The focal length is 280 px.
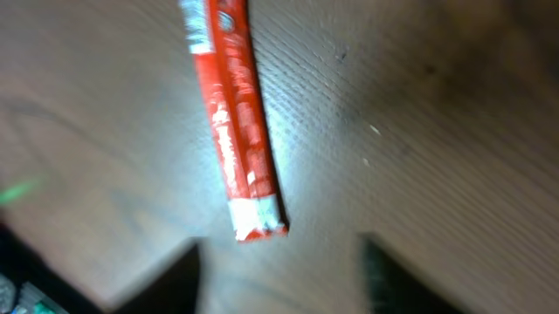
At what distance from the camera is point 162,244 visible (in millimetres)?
224

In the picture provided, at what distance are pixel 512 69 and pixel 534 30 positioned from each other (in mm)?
14

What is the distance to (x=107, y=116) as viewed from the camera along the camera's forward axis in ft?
0.61

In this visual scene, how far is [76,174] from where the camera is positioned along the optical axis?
223 millimetres

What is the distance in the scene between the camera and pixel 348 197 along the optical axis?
15.7cm

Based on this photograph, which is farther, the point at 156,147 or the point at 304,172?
the point at 156,147

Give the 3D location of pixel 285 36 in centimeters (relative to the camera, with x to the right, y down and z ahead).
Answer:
(0.4, -5.7, 13.3)

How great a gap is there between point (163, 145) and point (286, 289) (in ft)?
0.43

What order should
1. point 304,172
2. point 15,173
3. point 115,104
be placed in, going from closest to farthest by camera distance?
point 304,172 < point 115,104 < point 15,173

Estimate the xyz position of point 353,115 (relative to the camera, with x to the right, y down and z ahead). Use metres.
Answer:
(0.037, -0.020, 0.138)

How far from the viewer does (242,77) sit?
143 millimetres

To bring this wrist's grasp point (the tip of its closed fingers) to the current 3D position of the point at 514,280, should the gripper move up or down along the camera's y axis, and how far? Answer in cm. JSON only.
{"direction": "down", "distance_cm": 3.0}

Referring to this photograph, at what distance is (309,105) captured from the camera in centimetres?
14.3

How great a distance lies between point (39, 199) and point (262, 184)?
0.23 meters

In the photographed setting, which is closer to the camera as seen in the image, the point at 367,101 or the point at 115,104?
the point at 367,101

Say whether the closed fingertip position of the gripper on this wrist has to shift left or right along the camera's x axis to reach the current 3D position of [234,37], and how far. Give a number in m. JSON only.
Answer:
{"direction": "left", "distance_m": 0.020}

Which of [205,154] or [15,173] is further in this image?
[15,173]

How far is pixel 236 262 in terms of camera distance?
205mm

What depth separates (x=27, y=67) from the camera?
193mm

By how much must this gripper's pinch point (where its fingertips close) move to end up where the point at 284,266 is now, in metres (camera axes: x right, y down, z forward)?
(0.005, 0.040, 0.098)

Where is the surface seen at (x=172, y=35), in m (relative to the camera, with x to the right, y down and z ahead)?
(-0.056, -0.064, 0.151)

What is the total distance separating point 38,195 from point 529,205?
0.35 meters

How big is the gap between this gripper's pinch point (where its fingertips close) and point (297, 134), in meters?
0.07

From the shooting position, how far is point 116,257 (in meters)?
0.25

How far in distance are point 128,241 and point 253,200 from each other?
0.455 feet

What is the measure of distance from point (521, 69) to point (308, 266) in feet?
0.49

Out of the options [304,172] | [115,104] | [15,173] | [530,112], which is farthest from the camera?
[15,173]
